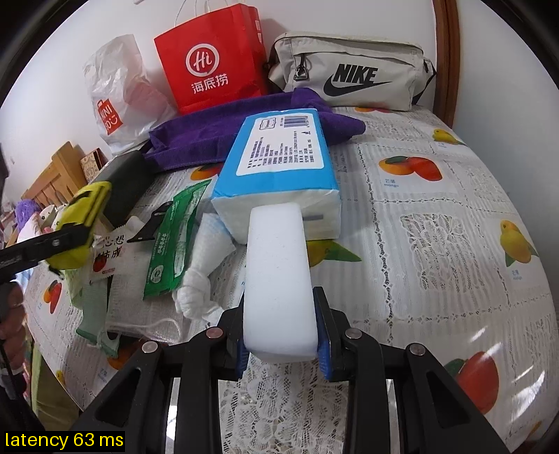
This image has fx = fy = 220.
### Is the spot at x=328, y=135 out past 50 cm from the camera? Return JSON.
{"estimate": false}

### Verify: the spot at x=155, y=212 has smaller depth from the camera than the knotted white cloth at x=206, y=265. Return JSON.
{"estimate": false}

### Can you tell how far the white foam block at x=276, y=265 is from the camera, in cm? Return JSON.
{"estimate_cm": 10.1}

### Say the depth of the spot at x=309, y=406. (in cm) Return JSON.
{"estimate_cm": 9.6}

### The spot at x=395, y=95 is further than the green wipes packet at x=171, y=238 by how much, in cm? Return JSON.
{"estimate_cm": 17.0}

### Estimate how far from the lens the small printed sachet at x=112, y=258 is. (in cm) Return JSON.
{"estimate_cm": 16.2}

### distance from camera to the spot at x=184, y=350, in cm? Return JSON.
{"estimate_cm": 6.9}

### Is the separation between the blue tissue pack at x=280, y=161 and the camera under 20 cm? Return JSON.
{"estimate": true}

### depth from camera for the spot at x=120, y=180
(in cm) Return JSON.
{"estimate_cm": 22.3}

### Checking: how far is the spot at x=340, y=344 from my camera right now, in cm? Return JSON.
{"estimate_cm": 7.2}

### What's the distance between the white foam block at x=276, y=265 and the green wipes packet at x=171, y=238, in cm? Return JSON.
{"estimate_cm": 11.4}

